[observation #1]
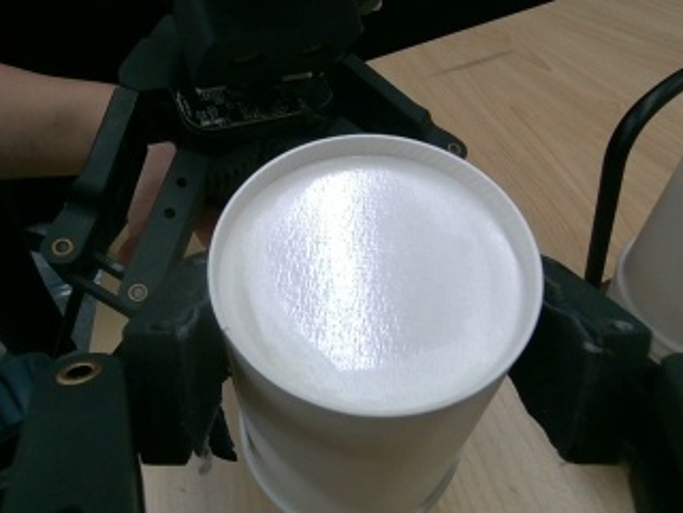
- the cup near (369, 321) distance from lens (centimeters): 7.6
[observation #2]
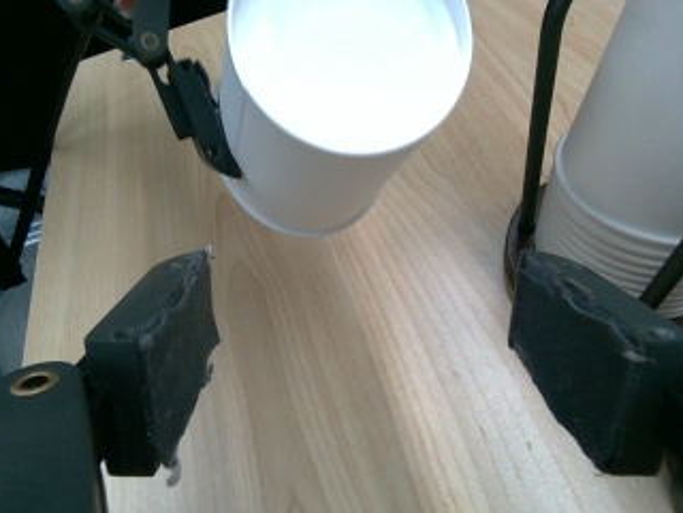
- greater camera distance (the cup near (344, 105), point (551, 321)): cup near (344, 105)
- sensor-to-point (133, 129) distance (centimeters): 35.9
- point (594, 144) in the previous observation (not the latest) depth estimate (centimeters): 33.4
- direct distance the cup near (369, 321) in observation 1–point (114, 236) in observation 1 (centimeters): 9.5
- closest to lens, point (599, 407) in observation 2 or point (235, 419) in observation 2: point (599, 407) in observation 2
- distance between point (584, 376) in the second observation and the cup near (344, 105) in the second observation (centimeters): 8.3
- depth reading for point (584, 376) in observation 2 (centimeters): 7.7
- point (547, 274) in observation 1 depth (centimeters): 8.7
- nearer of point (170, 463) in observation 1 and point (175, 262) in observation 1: point (170, 463) in observation 1
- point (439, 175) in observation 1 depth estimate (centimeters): 9.2
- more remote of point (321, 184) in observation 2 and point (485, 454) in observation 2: point (485, 454) in observation 2
